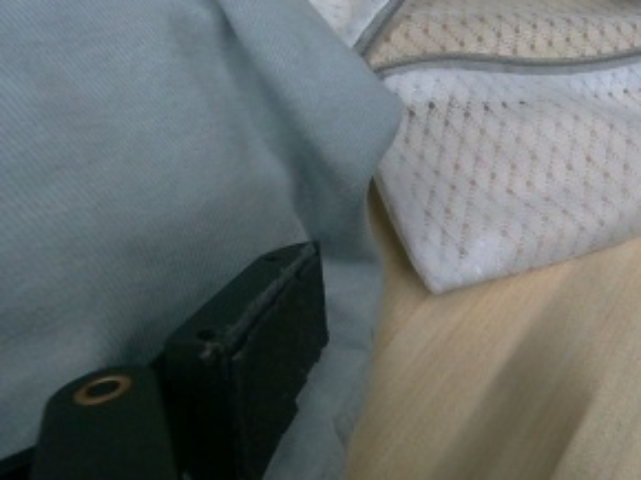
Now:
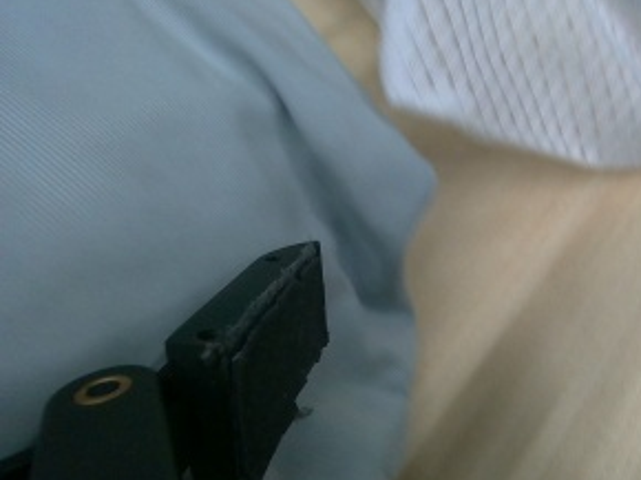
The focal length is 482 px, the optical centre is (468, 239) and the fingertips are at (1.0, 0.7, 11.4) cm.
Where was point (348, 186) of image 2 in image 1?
[303, 117]
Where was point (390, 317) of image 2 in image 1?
[351, 269]
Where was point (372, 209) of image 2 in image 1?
[331, 143]
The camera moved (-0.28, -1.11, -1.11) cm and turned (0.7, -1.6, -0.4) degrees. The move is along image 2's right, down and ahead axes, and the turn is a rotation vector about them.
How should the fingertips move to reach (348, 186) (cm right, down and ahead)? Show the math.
In image 1: (303, 117)
Lens distortion: small
Without the rotation = (303, 117) rotated by (-0.7, 1.6, 0.4) degrees = (319, 123)
Shift in y = 123 - 186 = -63 px
Pixels from centre = 123 - 239 = -116 px
Depth = (focal length * move down - pixels from centre * move ahead) / shift = (482 * (-1.11) - (-116) * (-1.11)) / (-63) = (-535.02 - 128.76) / (-63) = -663.78 / (-63) = 10.5 cm
Right of the camera = (x - centre x) * depth / focal length = (348 - 468) * 10.5 / 482 = -2.6 cm
Down from the camera = (y - centre y) * depth / focal length = (186 - 239) * 10.5 / 482 = -1.2 cm
Offset = (right, down, depth) - fingertips = (-2.6, -1.2, 10.5) - (1.0, 0.7, 11.4) = (-3.6, -1.9, -0.9) cm
Between the fingers? no
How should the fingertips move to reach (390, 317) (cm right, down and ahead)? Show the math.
In image 1: (351, 269)
Lens distortion: small
Without the rotation = (351, 269) rotated by (-0.7, 1.6, 0.4) degrees = (365, 274)
Shift in y = 274 - 317 = -43 px
Pixels from centre = 274 - 239 = 35 px
Depth = (focal length * move down - pixels from centre * move ahead) / shift = (482 * (-1.11) - 35 * (-1.11)) / (-43) = (-535.02 - (-38.85)) / (-43) = -496.17 / (-43) = 11.5 cm
Right of the camera = (x - centre x) * depth / focal length = (390 - 468) * 11.5 / 482 = -1.9 cm
Down from the camera = (y - centre y) * depth / focal length = (317 - 239) * 11.5 / 482 = 1.9 cm
Offset = (right, down, depth) - fingertips = (-1.9, 1.9, 11.5) - (1.0, 0.7, 11.4) = (-2.9, 1.2, 0.1) cm
Between the fingers? maybe
